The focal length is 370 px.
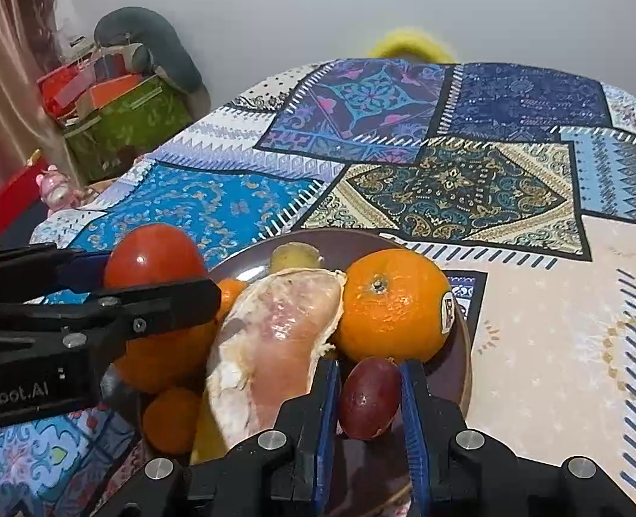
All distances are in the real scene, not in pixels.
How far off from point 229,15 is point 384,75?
1084mm

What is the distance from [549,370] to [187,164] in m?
0.458

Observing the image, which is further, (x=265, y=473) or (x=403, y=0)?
(x=403, y=0)

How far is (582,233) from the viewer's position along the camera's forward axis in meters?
0.232

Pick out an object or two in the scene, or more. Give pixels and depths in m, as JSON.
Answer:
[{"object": "dark brown plate", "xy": [457, 370], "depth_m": 0.163}, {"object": "dark red grape", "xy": [370, 397], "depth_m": 0.107}]

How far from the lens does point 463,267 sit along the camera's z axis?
0.766 ft

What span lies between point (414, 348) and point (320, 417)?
0.279 feet

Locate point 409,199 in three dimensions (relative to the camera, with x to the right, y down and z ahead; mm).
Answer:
(78, -52, 307)

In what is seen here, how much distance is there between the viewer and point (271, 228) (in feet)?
1.049

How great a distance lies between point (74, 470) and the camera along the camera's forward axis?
0.182 metres

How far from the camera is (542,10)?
30.93 inches

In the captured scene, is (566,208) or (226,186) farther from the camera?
(226,186)

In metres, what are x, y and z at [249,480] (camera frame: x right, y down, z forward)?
(-0.015, 0.044, 0.064)

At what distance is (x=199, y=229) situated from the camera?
331mm

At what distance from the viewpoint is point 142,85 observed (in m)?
1.304

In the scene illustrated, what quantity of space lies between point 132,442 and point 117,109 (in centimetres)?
142.1

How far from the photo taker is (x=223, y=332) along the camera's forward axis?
0.508 feet

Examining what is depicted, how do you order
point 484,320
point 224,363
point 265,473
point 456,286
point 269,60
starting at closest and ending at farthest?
point 265,473 < point 224,363 < point 484,320 < point 456,286 < point 269,60
